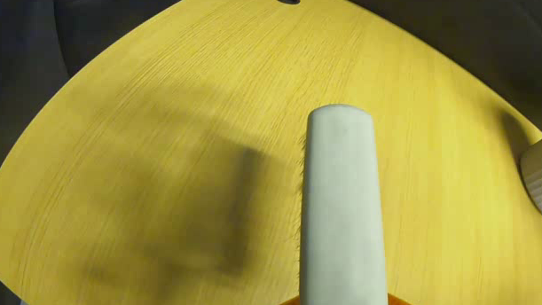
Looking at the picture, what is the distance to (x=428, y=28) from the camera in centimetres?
50.6

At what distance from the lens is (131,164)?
24.9cm

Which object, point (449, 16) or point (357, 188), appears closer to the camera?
point (357, 188)

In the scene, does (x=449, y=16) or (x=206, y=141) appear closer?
(x=206, y=141)

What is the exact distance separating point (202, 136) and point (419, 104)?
1.108 feet

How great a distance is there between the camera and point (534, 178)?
35.7cm

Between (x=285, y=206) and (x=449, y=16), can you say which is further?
(x=449, y=16)

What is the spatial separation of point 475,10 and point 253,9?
43.7 cm

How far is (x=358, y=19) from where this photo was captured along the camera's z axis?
0.508 meters

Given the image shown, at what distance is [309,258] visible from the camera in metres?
0.111

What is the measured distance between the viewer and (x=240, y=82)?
1.095 ft

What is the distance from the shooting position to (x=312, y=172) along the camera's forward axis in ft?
0.441

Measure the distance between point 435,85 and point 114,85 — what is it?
0.519 m

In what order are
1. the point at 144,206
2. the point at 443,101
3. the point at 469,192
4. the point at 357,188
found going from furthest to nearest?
the point at 443,101
the point at 469,192
the point at 144,206
the point at 357,188

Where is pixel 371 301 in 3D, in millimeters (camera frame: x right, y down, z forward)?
(37, 68, 93)

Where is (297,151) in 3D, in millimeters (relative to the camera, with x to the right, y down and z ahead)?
(28, -2, 302)

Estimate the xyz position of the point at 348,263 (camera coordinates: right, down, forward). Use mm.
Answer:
(30, 52, 104)

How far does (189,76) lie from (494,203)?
486mm

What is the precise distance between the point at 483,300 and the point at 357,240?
31.7cm

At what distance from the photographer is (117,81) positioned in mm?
291

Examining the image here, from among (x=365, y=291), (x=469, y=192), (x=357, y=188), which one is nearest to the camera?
(x=365, y=291)

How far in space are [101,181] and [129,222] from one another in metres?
0.053

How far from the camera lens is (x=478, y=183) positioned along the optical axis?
350 millimetres
